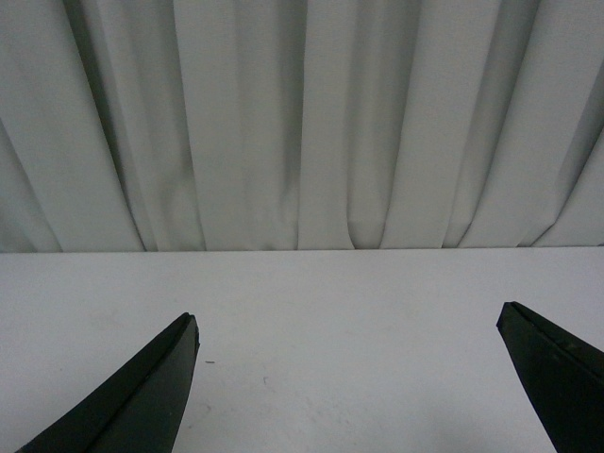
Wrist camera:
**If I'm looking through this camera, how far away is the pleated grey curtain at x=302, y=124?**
18.4 in.

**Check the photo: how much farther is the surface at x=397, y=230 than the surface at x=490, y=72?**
4.6 in.

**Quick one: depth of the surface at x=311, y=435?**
13.4 in.

